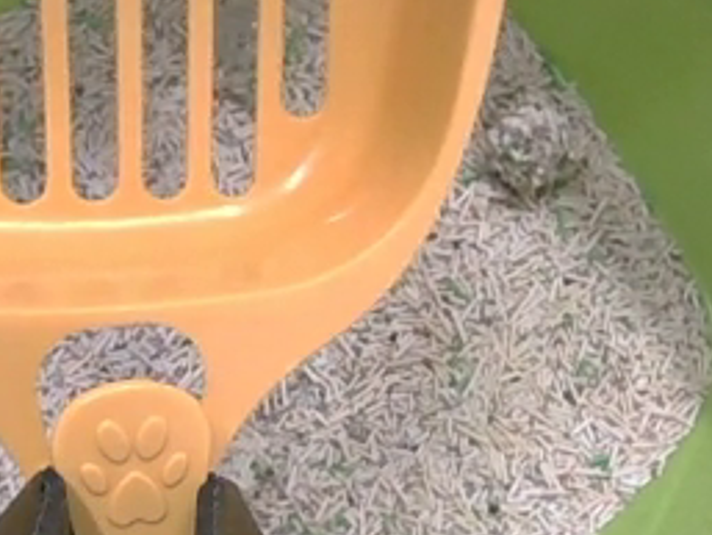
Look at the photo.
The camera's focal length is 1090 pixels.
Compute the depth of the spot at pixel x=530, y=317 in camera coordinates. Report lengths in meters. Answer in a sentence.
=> The estimated depth of the spot at pixel x=530, y=317 from the camera is 0.370 m.
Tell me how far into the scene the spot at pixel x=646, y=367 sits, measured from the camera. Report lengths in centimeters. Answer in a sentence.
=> Along the camera's viewing axis, the spot at pixel x=646, y=367 is 37.5 cm out.
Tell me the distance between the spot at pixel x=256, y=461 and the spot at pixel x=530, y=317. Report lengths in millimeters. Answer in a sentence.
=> A string stretched from the spot at pixel x=256, y=461 to the spot at pixel x=530, y=317 would measure 106 mm.
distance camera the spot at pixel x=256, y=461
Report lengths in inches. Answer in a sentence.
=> Looking through the camera, the spot at pixel x=256, y=461 is about 12.7 in away.
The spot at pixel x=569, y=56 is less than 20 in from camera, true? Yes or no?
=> yes
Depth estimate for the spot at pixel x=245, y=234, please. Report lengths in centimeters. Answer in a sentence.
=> The estimated depth of the spot at pixel x=245, y=234 from the camera is 16.6 cm.
